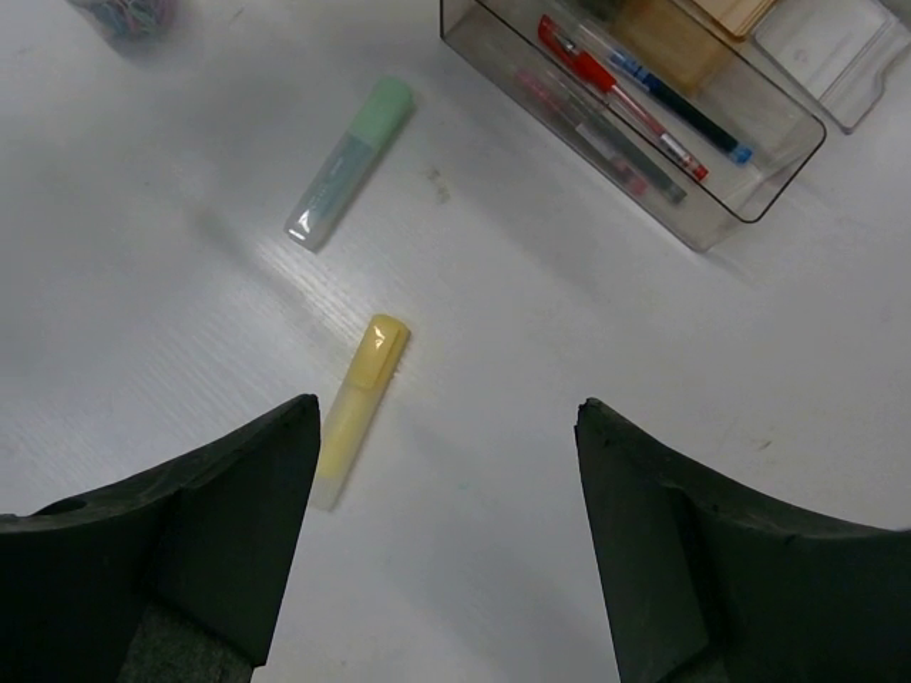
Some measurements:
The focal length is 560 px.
The forward offset of the green marker @ (372, 131) from the gripper's fingertips along the tool axis is 23.5 cm.
Straight-line range from the fingertips to the yellow marker @ (359, 397): 18.4 cm.
Horizontally, the green marker @ (372, 131) is offset from the gripper to the left.
